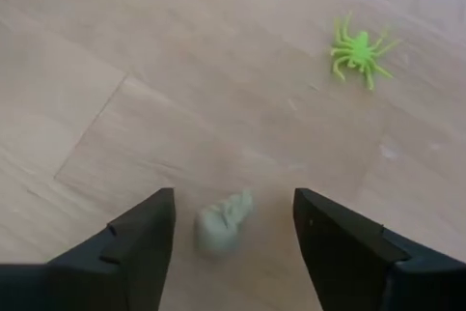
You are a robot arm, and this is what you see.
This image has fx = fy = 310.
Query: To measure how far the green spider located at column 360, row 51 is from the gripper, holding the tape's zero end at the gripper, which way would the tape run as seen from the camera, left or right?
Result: right
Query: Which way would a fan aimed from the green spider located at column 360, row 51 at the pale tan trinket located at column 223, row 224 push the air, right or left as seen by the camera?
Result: left
